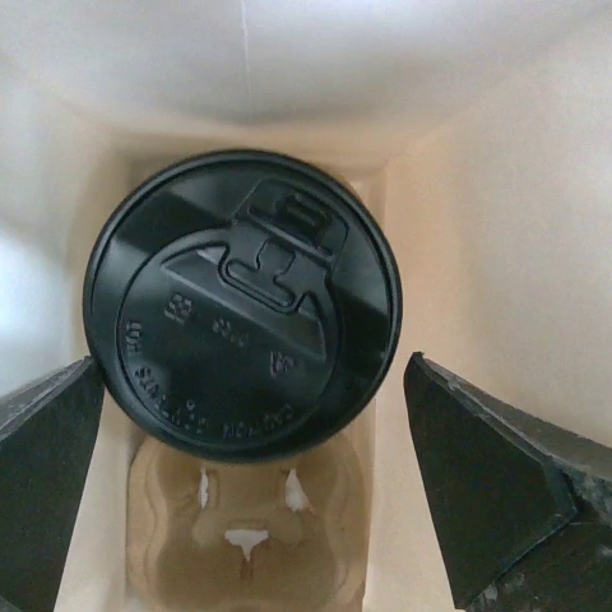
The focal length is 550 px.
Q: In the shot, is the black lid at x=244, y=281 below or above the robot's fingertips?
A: above
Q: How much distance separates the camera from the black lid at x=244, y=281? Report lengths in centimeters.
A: 14.3
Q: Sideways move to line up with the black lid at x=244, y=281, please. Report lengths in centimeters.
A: left: 0.2
